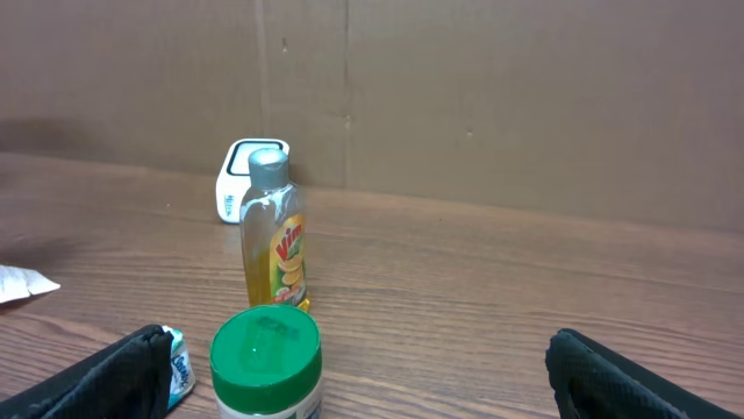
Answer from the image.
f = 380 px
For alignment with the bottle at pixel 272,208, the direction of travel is left.
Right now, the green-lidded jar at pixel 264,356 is 144 millimeters from the gripper tips.
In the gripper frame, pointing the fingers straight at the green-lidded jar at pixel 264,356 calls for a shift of 60 millimeters to the left and 96 millimeters down.
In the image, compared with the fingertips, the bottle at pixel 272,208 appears higher.
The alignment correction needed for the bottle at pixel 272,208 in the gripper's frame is 78 millimeters to the left and 54 millimeters down.
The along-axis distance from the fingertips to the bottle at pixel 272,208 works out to 200 millimeters.
